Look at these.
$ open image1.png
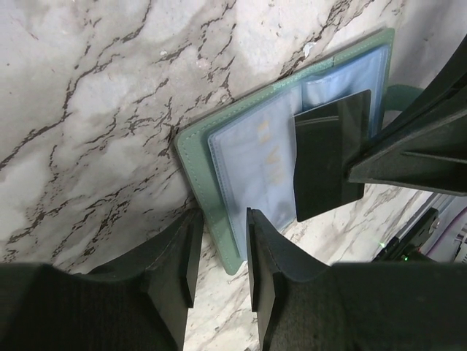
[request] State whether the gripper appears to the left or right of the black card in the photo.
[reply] Left
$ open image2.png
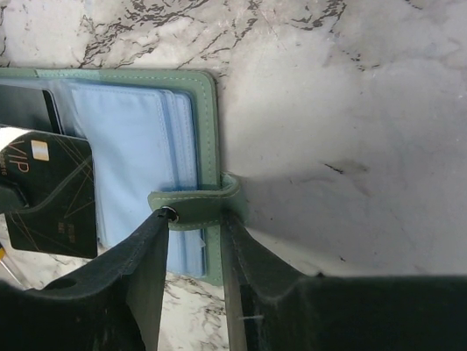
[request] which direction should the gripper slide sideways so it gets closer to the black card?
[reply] Left
